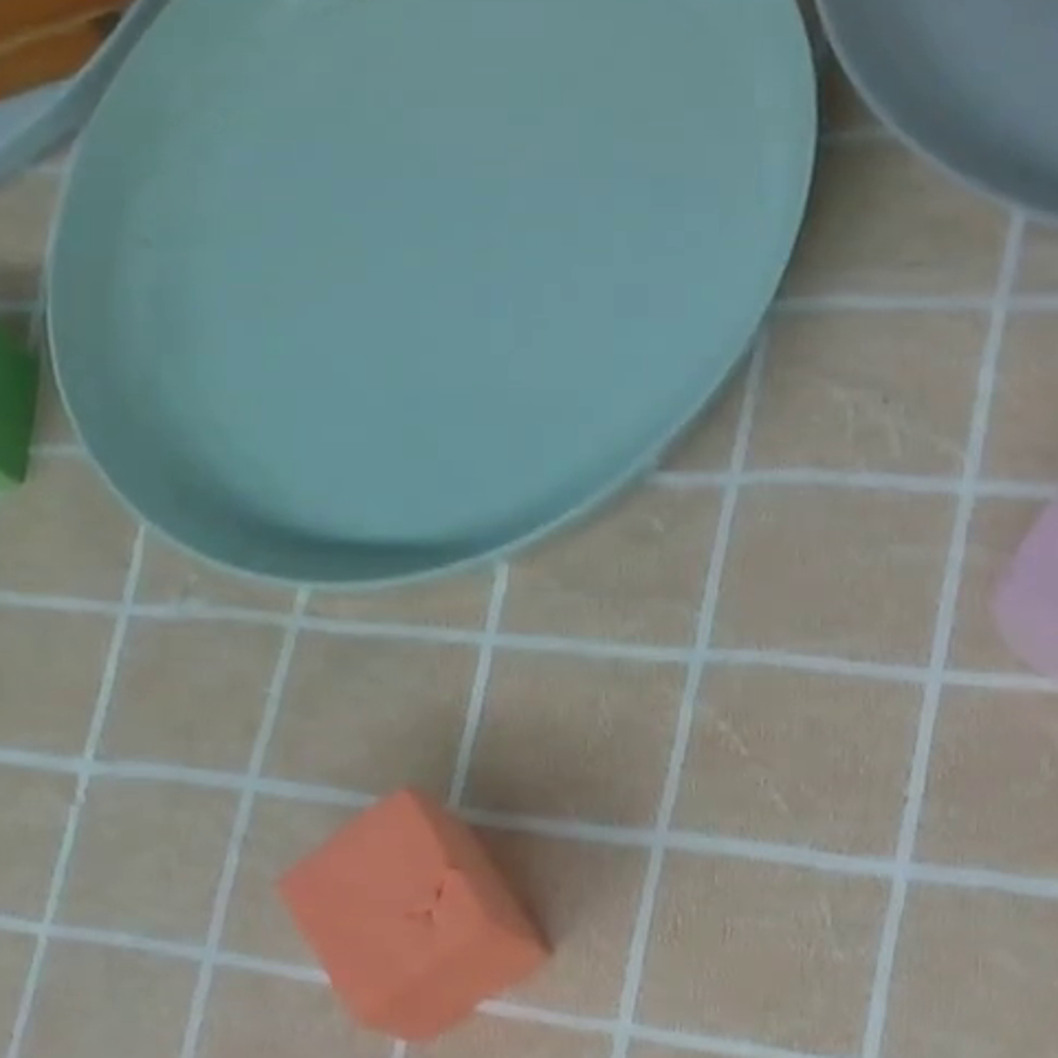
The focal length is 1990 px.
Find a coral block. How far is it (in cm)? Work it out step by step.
Location: (405, 909)
Endpoints: (347, 826), (470, 1011)
Size in pixels = √((470 − 347)² + (1011 − 826)²) = 222 px
Actual size ≈ 4.5 cm
Distance = focal length × actual size ÷ size in pixels = 1990 × 4.5 ÷ 222 = 40.3 cm
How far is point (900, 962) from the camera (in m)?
0.379
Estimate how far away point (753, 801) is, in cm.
39.9
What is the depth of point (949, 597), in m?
0.394
